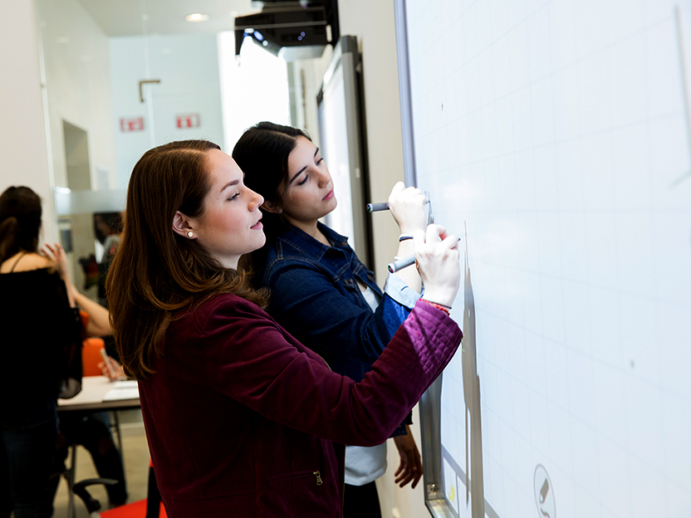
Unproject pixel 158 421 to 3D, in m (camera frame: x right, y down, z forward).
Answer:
(-0.29, 0.25, 0.94)

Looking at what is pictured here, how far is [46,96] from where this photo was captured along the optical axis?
12.2 ft

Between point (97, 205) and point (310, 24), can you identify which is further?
point (97, 205)

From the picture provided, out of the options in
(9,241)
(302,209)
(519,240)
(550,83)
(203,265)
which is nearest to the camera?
(550,83)

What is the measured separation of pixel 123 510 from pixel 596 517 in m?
2.14

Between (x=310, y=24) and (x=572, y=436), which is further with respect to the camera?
(x=310, y=24)

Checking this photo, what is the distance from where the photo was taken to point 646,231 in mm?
430

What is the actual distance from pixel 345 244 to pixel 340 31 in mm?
1391

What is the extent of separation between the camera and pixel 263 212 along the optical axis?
123cm

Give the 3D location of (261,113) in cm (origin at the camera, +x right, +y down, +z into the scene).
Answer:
(-52, -90, 374)

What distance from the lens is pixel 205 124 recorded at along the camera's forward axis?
3.96 metres

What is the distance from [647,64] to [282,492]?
753mm

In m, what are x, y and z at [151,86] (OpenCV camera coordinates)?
(-1.27, -1.12, 3.93)

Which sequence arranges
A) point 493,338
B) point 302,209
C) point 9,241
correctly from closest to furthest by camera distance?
point 493,338
point 302,209
point 9,241

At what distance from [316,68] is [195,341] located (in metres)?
2.80

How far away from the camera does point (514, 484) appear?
725 mm

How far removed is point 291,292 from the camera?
3.46 ft

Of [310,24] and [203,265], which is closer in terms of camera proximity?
[203,265]

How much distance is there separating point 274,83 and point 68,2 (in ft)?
4.78

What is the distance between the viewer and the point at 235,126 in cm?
389

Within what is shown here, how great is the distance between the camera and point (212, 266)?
963 mm

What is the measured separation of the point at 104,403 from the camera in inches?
99.8

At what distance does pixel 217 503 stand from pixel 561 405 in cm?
57
